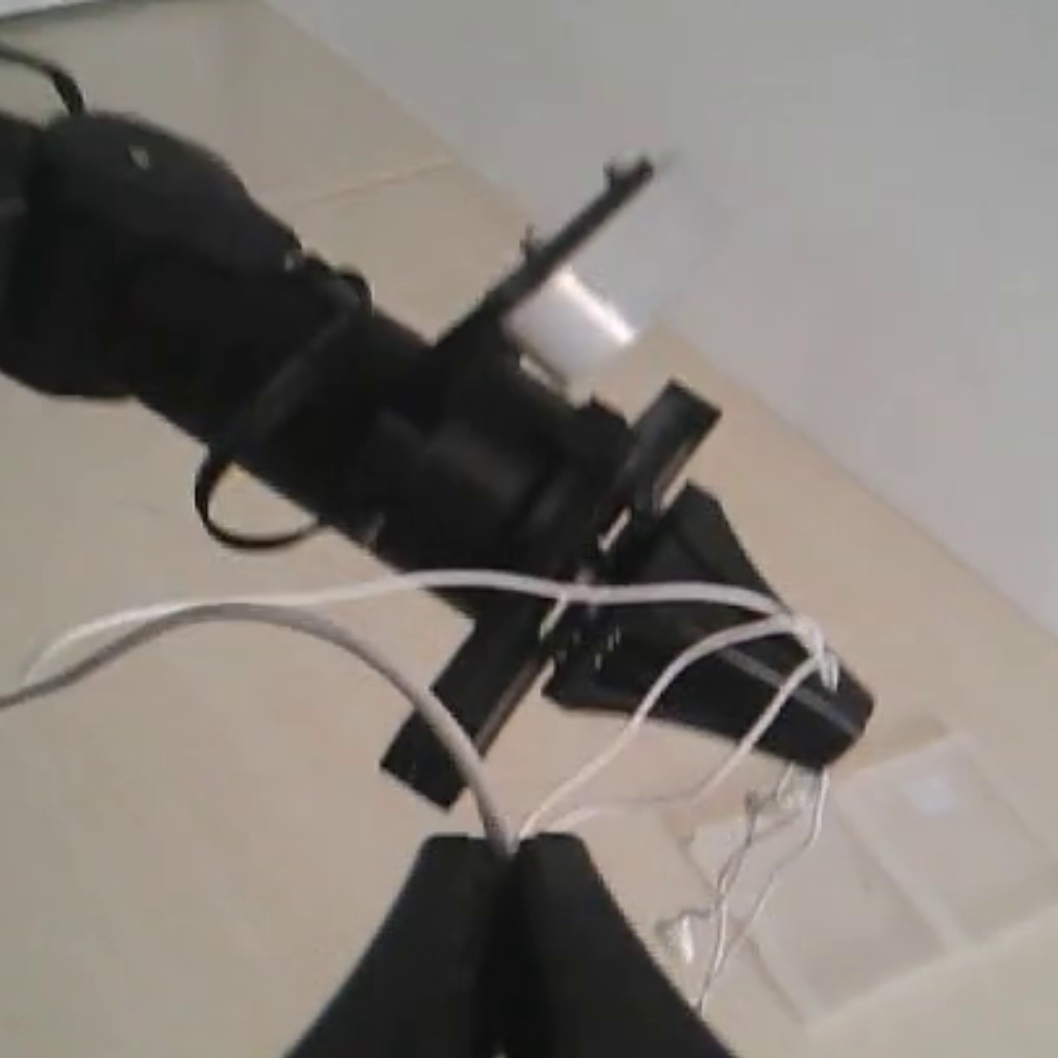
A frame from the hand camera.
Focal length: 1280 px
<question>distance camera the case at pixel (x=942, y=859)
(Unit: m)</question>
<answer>0.694 m</answer>
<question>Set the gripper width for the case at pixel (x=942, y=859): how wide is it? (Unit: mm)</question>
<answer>102 mm</answer>
